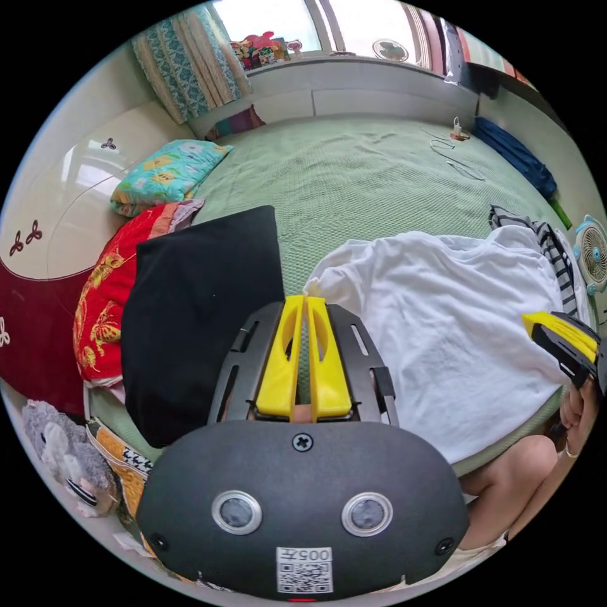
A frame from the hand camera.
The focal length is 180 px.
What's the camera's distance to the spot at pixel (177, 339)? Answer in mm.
221 mm
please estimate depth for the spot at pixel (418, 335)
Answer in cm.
26 cm
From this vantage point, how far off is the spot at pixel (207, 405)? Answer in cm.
19 cm
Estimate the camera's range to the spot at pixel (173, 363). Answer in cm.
21 cm
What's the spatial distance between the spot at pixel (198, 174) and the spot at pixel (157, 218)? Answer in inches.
14 in
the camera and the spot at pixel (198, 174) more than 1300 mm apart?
no
